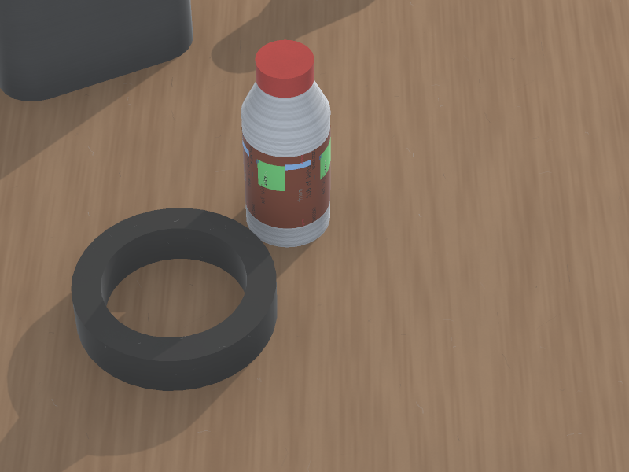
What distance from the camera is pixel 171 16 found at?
41.30 inches

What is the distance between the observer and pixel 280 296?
37.01 inches

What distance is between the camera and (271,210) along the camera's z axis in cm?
94.6

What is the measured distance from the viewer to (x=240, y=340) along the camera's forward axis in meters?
0.889

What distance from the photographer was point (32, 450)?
872 millimetres

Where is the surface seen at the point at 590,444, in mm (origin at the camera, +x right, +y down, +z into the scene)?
(137, 103, 873)

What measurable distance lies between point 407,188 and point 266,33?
0.519 ft

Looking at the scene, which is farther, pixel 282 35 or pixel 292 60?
pixel 282 35

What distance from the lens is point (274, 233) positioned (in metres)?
0.958

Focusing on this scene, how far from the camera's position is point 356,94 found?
1.049m

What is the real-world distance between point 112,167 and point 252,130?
12.9 centimetres

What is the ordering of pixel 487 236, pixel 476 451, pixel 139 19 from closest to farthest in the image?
pixel 476 451, pixel 487 236, pixel 139 19

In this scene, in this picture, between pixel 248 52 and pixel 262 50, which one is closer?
pixel 262 50

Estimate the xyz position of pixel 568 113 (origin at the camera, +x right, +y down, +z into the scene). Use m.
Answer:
(0.149, -0.072, 1.037)

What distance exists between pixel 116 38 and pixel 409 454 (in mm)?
326

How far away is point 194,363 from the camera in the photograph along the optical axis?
0.883m

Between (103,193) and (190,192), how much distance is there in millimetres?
49
